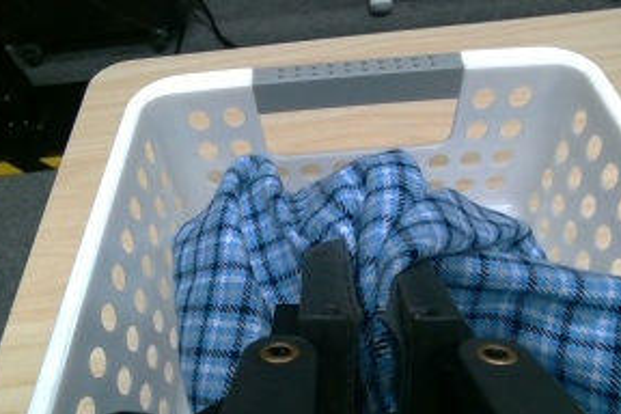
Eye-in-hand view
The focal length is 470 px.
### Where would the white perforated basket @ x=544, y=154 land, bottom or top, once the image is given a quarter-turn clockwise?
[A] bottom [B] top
A

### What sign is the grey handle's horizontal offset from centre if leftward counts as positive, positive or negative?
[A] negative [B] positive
A

